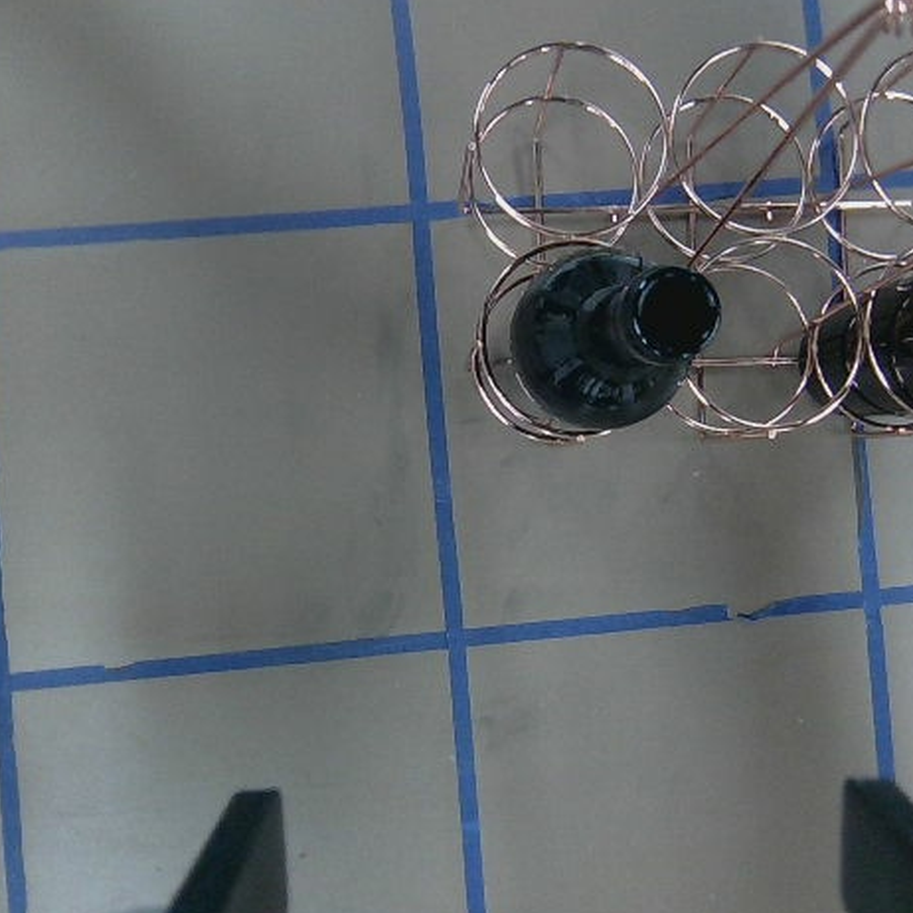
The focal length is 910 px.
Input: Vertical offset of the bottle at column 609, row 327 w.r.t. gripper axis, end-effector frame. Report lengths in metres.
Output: up 0.090 metres
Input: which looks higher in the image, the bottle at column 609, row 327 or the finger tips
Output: the bottle at column 609, row 327
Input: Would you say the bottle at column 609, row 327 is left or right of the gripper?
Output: right
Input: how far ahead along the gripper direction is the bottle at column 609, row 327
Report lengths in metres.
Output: around 0.133 metres
